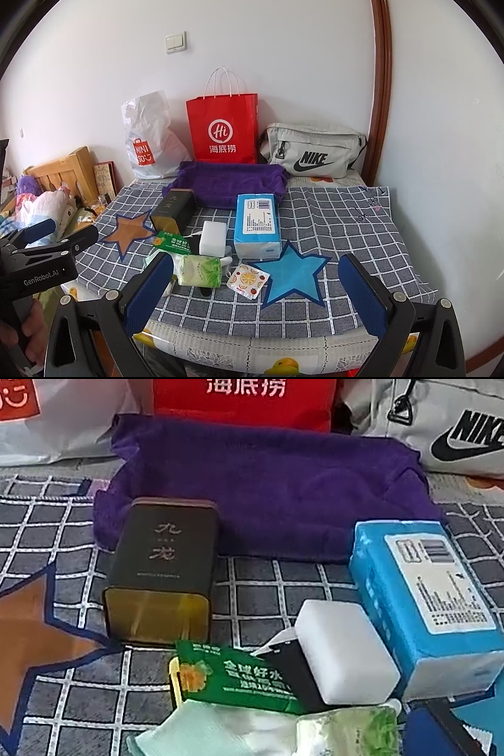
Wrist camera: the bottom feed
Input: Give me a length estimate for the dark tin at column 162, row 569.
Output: 127 mm
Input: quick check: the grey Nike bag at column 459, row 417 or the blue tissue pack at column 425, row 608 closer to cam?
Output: The blue tissue pack
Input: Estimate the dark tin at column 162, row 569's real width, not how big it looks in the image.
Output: 75 mm
